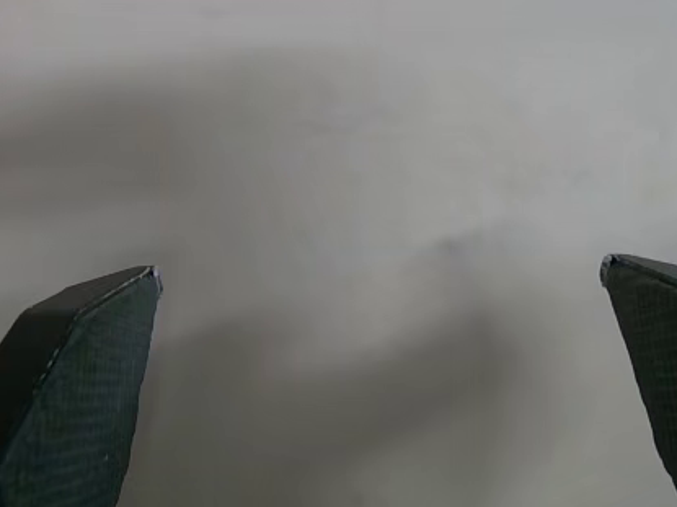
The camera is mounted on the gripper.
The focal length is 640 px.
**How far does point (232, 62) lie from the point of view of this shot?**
15 cm.

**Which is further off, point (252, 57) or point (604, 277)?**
Point (252, 57).

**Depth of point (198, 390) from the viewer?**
11 cm.

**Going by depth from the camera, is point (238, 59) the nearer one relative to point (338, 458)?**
No.

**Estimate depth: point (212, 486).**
10 cm.

